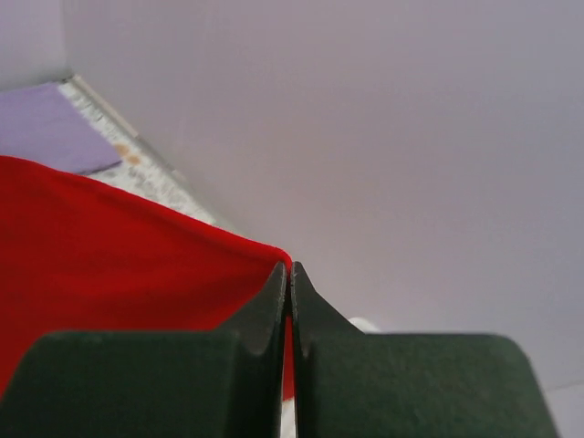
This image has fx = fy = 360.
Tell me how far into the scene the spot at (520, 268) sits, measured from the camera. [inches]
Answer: 19.7 inches
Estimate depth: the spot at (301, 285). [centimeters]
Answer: 11.3 centimeters
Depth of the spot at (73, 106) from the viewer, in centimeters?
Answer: 81.0 centimeters
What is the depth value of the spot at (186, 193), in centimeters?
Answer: 81.0 centimeters
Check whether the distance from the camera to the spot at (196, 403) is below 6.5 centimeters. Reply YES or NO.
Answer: YES
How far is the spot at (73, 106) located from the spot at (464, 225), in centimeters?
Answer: 84.9 centimeters
